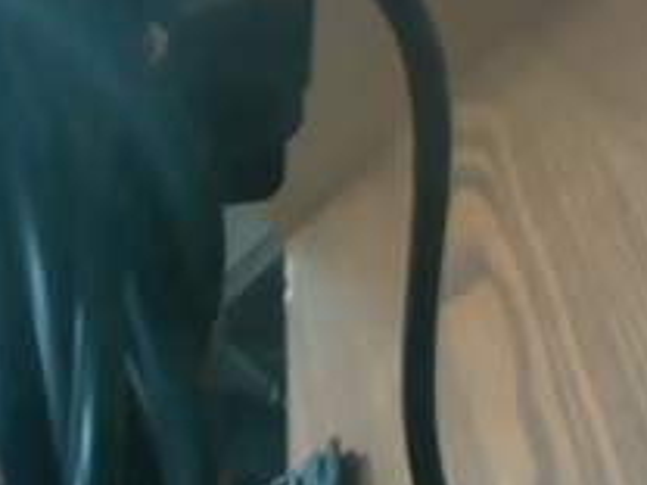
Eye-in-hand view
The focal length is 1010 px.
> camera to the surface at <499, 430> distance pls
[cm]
50.3 cm
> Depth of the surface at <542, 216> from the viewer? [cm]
61.4 cm
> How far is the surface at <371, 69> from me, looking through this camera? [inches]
35.3 in
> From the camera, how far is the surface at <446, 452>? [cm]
52.9 cm
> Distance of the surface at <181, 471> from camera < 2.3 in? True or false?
False
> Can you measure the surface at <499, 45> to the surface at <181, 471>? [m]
0.822 m
